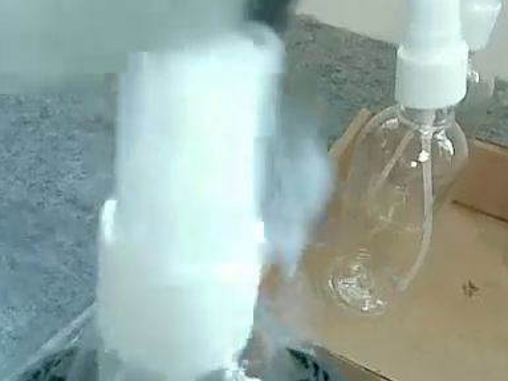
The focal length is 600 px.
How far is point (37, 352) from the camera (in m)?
0.26
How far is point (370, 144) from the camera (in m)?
0.23
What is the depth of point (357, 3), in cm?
44.2
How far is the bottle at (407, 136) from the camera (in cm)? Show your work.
Physical span ≈ 3.8 cm
Endpoints: (367, 124), (467, 155)
Span in pixels = √((467 − 367)² + (155 − 124)²) = 105 px
Depth = focal length × physical span ÷ span in pixels = 600 × 3.8 ÷ 105 = 21.7 cm
